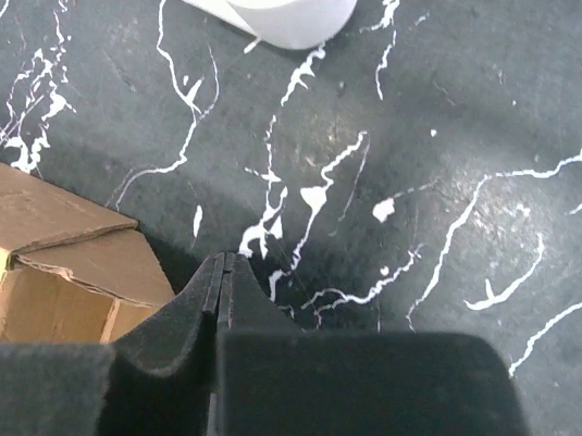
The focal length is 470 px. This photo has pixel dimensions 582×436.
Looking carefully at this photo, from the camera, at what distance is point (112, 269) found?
4.71 inches

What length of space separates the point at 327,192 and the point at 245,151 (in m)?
0.029

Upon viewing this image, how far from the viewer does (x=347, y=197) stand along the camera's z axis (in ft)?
0.475

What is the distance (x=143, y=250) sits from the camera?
14.5cm

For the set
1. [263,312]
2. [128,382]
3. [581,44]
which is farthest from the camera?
[581,44]

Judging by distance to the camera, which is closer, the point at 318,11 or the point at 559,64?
the point at 318,11

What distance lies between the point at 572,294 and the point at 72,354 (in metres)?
0.140

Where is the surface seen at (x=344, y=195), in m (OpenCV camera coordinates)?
(0.016, -0.007, 0.145)

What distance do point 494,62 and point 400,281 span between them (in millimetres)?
67

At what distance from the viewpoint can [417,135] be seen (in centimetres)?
14.0

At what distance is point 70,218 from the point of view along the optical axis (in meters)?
0.133

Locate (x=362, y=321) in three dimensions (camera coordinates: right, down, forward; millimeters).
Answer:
(22, 32, 148)

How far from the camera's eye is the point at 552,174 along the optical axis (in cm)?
13.4

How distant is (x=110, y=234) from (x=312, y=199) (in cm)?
6.3

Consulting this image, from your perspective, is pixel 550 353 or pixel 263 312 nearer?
pixel 263 312

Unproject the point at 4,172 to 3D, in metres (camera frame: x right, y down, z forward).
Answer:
(-0.100, -0.016, 0.155)

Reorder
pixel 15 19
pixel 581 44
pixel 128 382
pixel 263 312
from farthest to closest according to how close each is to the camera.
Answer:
1. pixel 15 19
2. pixel 581 44
3. pixel 263 312
4. pixel 128 382

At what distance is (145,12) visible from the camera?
151 mm

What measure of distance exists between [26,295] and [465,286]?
0.118 meters

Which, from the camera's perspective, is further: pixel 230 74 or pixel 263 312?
pixel 230 74

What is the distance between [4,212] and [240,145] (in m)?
0.071

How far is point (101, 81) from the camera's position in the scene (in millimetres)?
156

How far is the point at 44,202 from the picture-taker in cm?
13.7
